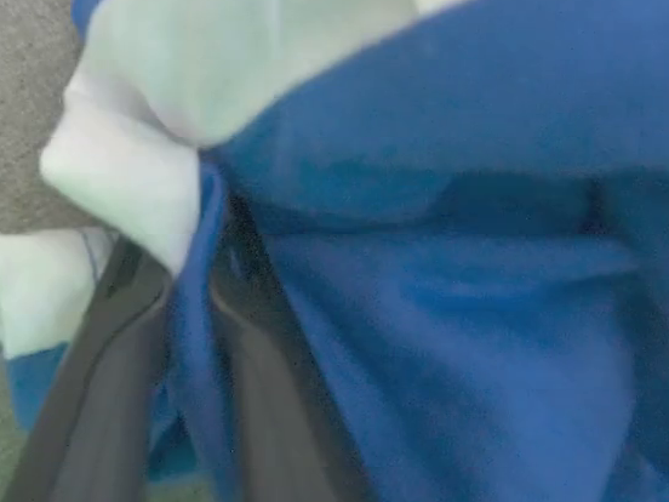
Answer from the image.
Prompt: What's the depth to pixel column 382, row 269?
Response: about 3.6 in

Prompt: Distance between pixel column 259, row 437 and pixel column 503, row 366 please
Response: about 1.5 in

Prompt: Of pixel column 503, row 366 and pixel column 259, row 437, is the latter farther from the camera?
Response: no

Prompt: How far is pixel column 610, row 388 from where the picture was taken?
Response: about 3.6 in

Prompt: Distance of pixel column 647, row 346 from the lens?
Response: about 3.7 in

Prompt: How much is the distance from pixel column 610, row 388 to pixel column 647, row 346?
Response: about 0.3 in

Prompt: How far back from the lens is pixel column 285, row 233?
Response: about 3.8 in

